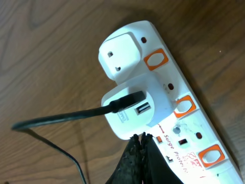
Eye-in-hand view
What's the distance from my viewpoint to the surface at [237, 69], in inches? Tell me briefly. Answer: The depth of the surface at [237, 69] is 6.1in.
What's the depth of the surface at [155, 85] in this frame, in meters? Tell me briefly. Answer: In this image, the depth of the surface at [155, 85] is roughly 0.142m.
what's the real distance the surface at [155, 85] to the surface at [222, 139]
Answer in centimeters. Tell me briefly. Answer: The Euclidean distance from the surface at [155, 85] to the surface at [222, 139] measures 10.1cm.
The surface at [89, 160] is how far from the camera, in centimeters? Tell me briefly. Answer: The surface at [89, 160] is at a depth of 26.8cm.
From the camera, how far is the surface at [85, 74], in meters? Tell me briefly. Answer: From the viewpoint of this photo, the surface at [85, 74] is 0.248m away.
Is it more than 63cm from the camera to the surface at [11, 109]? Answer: No
